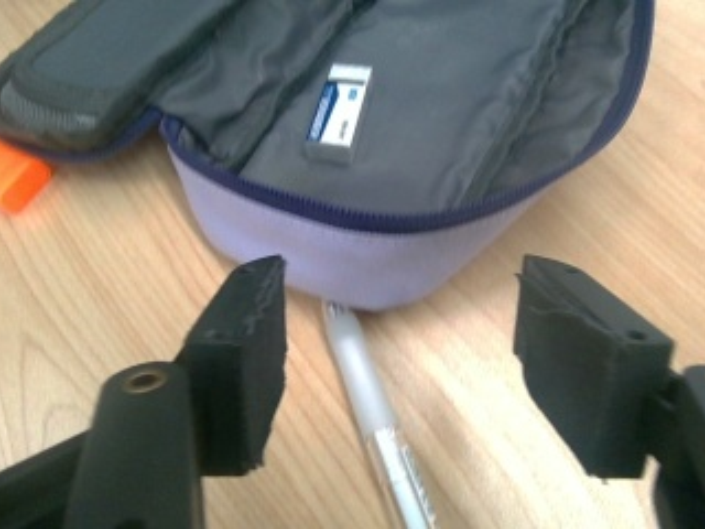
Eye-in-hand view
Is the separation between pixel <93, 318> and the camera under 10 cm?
nope

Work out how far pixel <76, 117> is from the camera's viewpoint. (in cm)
18.8 cm

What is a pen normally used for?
Writing or drawing

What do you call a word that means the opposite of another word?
An antonym

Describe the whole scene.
A camera looks past two black gripper jaws at a light wooden surface. An open pouch with a purple outside and a grey lining holds a small eraser, and a pen lies in front of it. Part of something bright orange shows at the left edge.

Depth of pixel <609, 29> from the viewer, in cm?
18.0 cm

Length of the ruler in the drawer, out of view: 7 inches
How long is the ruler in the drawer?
7 inches

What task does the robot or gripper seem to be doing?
Probably packing or unpacking stationery

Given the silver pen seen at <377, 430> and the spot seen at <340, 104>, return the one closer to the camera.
the silver pen

